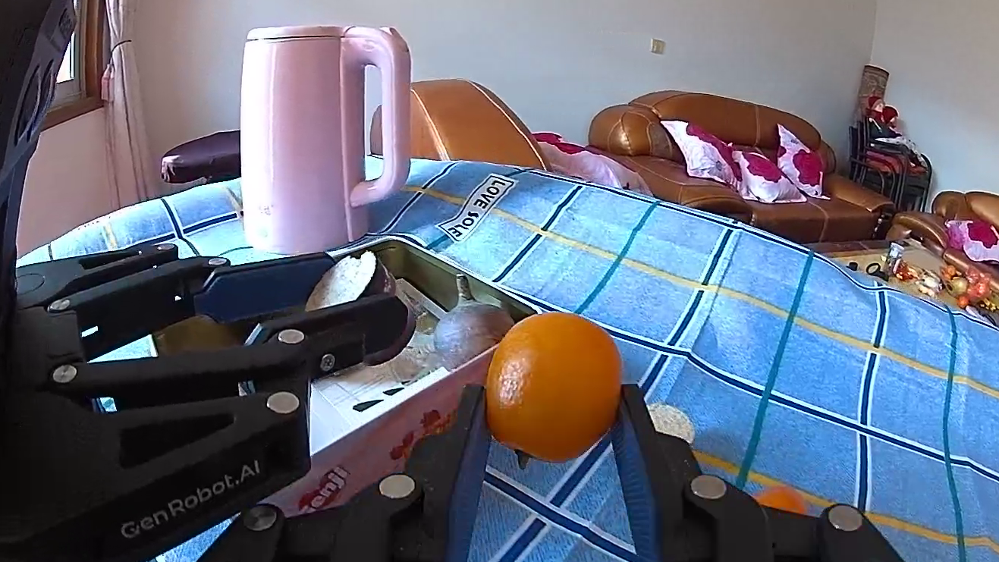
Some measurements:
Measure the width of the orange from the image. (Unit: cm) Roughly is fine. I'd put it at 3 centimetres.
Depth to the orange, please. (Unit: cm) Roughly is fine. About 10 centimetres.
